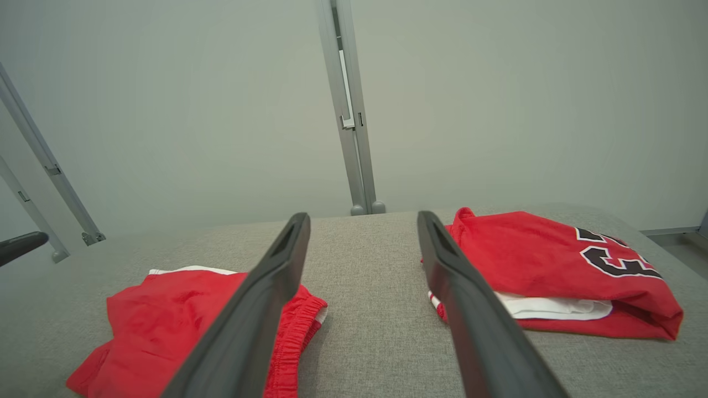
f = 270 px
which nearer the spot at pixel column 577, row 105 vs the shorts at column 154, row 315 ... The shorts at column 154, row 315
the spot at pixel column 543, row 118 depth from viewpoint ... 54.6 centimetres
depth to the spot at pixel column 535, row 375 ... 5.3 centimetres
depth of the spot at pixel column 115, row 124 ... 71.0 centimetres
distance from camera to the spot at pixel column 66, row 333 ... 31.0 centimetres
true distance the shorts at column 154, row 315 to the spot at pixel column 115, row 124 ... 70.2 centimetres
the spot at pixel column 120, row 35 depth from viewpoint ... 61.4 centimetres
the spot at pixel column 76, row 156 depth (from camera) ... 76.0 centimetres
